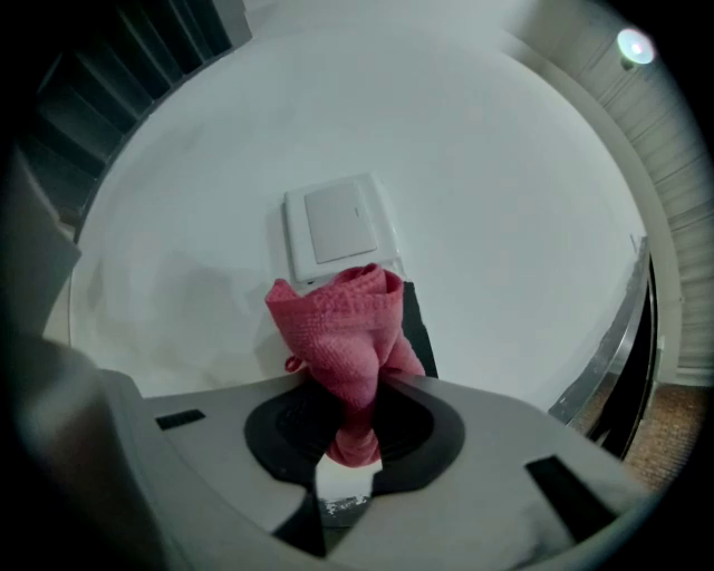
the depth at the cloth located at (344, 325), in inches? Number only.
2.9
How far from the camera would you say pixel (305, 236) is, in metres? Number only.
0.130
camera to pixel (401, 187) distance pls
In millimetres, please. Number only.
139
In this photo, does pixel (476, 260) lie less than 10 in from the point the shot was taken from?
Yes.
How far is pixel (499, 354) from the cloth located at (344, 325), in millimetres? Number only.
149
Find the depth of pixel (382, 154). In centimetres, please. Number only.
14.4
